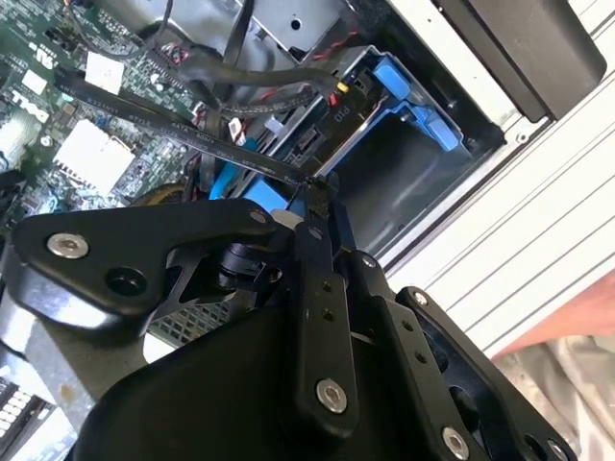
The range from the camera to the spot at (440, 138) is 16.2 cm.
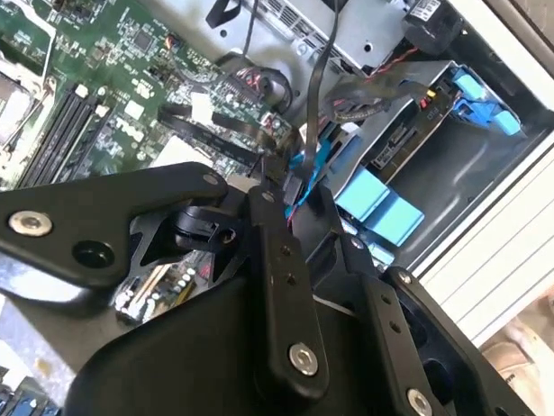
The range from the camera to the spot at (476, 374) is 8.5 cm.
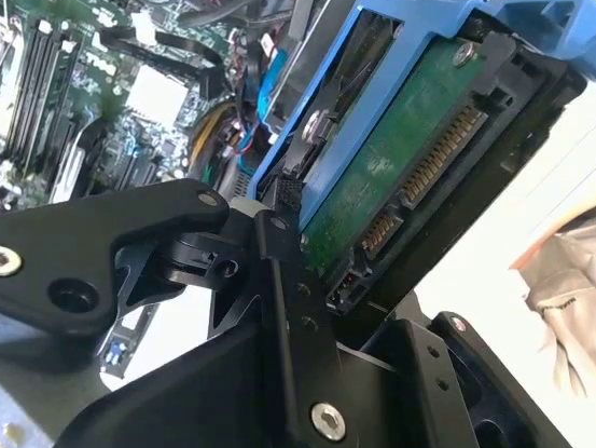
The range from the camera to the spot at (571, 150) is 44.5 cm.
